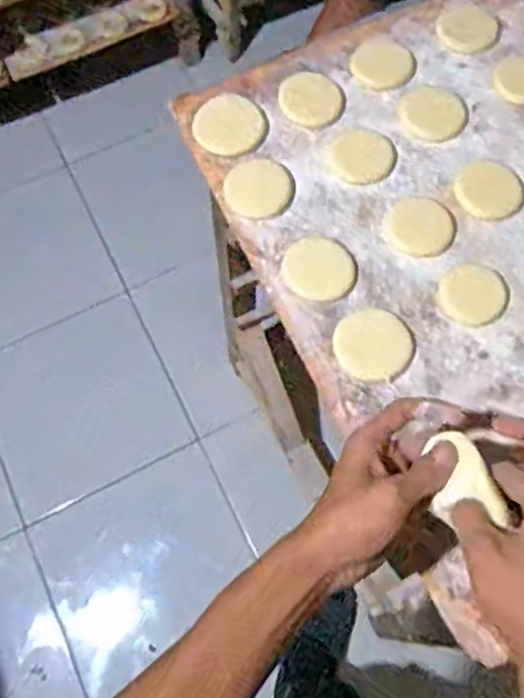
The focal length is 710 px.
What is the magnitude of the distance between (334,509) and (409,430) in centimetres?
8.0

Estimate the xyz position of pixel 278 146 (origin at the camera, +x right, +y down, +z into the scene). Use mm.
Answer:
(16, -205, 701)

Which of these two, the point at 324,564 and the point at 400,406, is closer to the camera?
the point at 324,564

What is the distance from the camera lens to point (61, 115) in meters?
1.691

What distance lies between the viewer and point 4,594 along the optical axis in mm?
1540

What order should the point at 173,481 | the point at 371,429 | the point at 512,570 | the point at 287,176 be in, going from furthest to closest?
the point at 173,481
the point at 287,176
the point at 371,429
the point at 512,570

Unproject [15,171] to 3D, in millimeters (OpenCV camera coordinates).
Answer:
(-618, -445, 1731)

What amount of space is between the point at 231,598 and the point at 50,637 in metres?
1.263

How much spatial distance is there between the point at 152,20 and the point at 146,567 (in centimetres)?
124.5

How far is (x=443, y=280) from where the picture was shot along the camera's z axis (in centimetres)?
65.9

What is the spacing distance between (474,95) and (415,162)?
0.349 ft

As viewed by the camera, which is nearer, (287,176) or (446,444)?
(446,444)

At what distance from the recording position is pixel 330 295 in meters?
0.649

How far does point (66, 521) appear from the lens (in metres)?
1.554

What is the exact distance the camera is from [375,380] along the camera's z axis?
0.627 meters

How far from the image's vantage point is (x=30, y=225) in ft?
6.088

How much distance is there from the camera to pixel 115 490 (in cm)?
157.9

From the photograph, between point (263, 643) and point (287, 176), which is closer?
point (263, 643)

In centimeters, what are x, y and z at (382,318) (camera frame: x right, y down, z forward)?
(11.0, -2.8, 64.5)

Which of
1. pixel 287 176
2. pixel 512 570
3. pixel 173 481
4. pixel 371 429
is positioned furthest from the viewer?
pixel 173 481

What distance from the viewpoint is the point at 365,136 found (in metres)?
0.704

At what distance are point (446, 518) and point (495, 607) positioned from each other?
0.061 m

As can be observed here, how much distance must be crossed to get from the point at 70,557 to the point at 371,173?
119.1 centimetres
